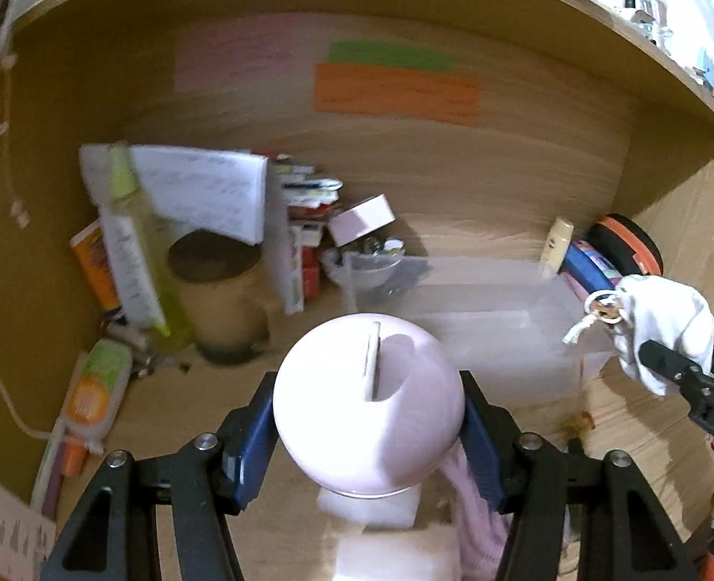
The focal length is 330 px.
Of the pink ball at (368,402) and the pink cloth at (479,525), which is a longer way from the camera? The pink cloth.
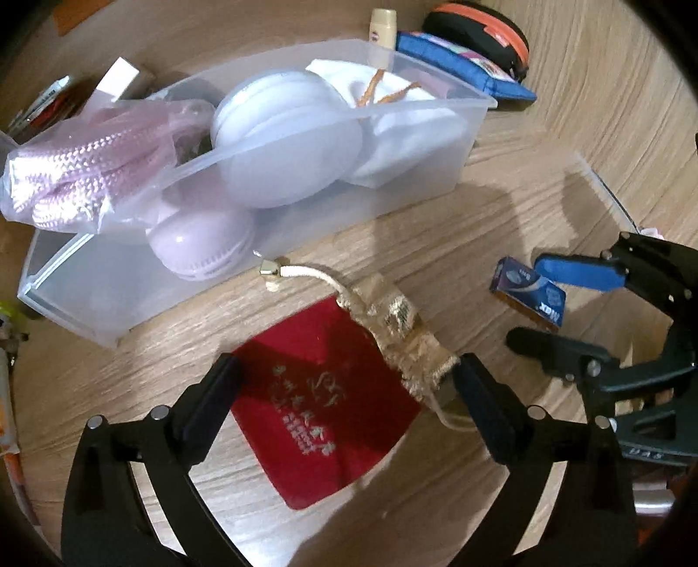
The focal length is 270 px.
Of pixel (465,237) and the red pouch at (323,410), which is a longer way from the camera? Pixel (465,237).
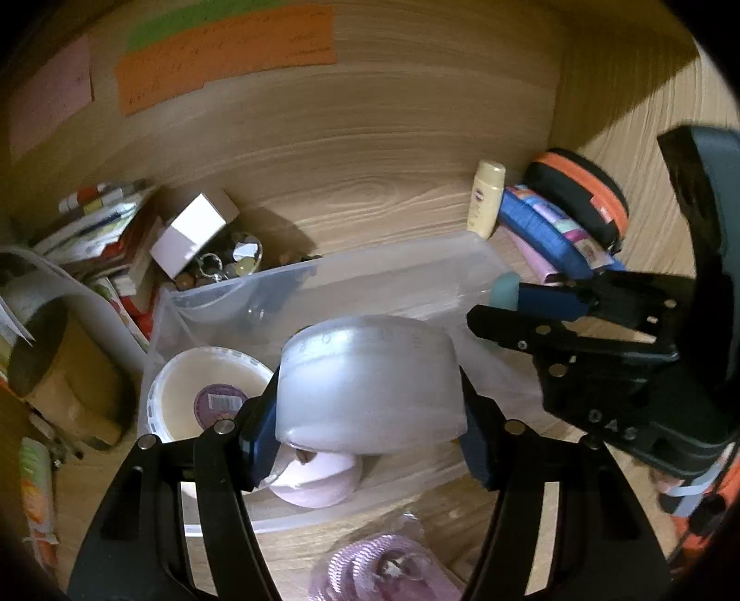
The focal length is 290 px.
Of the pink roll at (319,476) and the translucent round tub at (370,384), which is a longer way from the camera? The pink roll.
